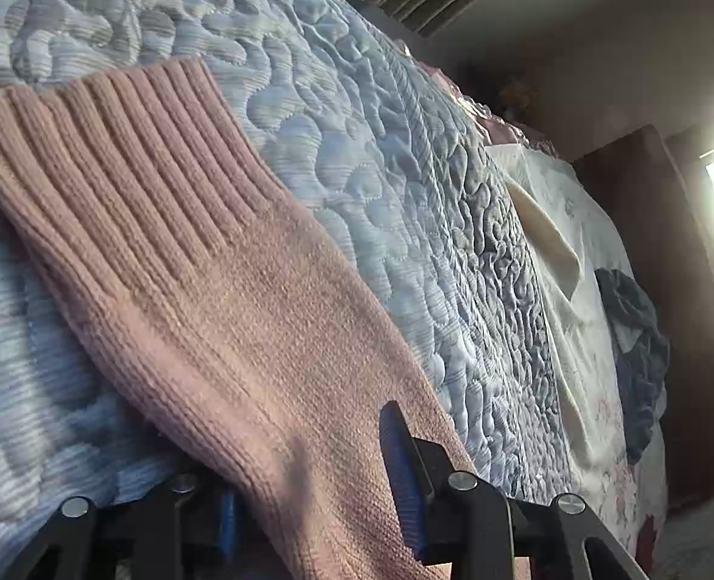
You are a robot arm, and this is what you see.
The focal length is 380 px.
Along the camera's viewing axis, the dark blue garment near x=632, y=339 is 897 millimetres out.
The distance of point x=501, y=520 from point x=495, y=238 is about 273 millimetres.
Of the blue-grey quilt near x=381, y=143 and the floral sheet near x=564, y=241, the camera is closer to the blue-grey quilt.
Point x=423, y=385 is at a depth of 168 millimetres.
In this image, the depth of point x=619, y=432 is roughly 704 millimetres.
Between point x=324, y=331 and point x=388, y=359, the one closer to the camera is point x=324, y=331.
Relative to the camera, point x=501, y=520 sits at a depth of 63 millimetres.
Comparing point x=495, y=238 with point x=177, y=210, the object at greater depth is point x=495, y=238.
